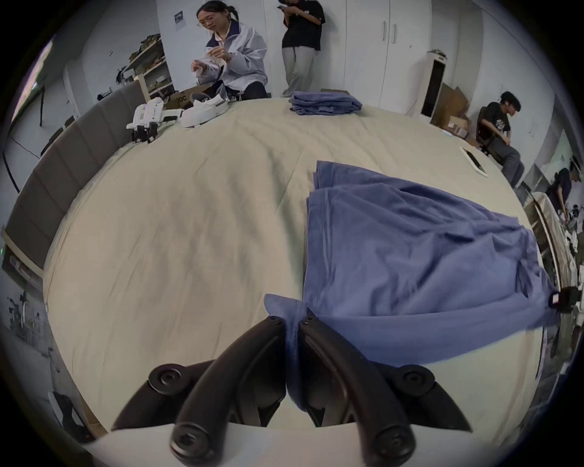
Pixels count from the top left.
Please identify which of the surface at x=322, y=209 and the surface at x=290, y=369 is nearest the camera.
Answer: The surface at x=290, y=369
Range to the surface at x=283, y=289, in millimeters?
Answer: ~176 millimeters
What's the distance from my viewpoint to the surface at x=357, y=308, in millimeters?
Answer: ~149 millimeters
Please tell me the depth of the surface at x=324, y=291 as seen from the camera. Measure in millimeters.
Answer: ~162 millimeters
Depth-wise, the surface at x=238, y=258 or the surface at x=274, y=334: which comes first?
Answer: The surface at x=274, y=334
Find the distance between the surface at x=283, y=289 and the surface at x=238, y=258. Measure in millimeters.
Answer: ~66 millimeters
